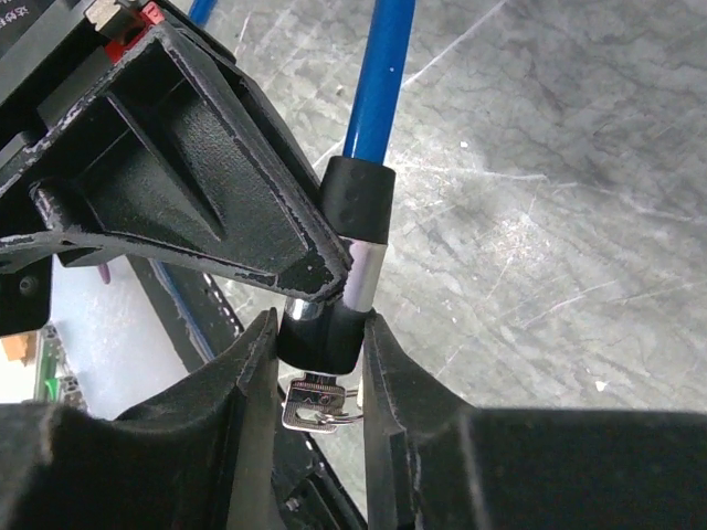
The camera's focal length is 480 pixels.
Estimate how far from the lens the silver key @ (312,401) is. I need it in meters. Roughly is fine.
0.14 m.
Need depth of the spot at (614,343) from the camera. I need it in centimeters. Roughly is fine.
22 cm.
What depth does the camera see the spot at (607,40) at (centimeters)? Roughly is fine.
20 cm.
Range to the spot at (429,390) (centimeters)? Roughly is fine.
9 cm.
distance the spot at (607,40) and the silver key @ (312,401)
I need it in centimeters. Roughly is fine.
19 cm.
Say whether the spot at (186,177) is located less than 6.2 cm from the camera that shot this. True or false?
False.
